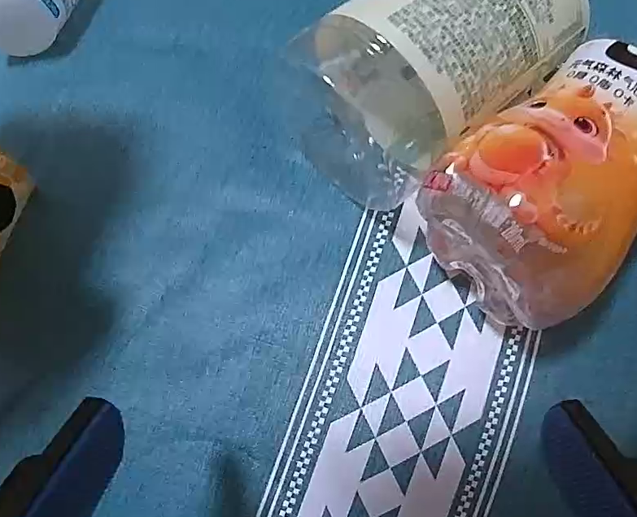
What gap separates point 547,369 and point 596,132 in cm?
7.9

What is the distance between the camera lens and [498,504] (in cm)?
13.9

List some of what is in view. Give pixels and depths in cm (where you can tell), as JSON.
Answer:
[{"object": "orange cartoon cup", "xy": [555, 198], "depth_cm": 11.1}, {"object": "green-labelled clear cup", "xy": [449, 68]}]

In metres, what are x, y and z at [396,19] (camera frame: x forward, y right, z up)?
(0.130, 0.022, 0.068)

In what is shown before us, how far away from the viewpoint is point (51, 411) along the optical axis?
172 millimetres

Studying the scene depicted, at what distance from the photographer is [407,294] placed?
0.168 metres

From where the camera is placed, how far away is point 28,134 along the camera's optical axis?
22.4 cm

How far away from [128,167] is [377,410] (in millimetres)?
143

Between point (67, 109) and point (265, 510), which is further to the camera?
point (67, 109)

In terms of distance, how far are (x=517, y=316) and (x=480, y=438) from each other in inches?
1.77

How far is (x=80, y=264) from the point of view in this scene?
192 millimetres

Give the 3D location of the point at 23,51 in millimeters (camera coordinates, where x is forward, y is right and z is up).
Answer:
(235, -171, 120)

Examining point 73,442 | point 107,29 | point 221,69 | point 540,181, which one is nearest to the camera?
point 73,442

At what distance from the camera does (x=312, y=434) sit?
15.7 cm

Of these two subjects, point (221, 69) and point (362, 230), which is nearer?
point (362, 230)

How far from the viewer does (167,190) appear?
19.7 cm

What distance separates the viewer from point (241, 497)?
15.3 cm

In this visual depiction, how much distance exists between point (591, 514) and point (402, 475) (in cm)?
7.5
